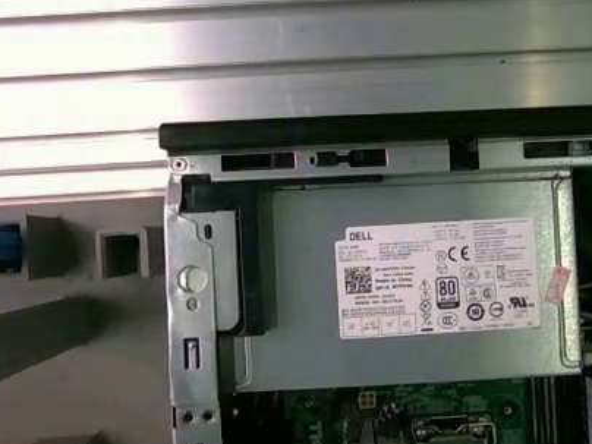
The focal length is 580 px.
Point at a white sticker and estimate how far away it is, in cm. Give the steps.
Position in the image: (421, 277)
Edges: (337, 284), (534, 273)
Apparent size = sqrt((534 - 337)**2 + (284 - 273)**2) = 197 px
Real size ~ 7.6 cm
Depth = focal length * real size / apparent size = 580 * 7.6 / 197 = 22.4 cm
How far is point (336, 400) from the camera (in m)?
0.357
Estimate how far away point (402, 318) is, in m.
0.221
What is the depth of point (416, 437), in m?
0.356
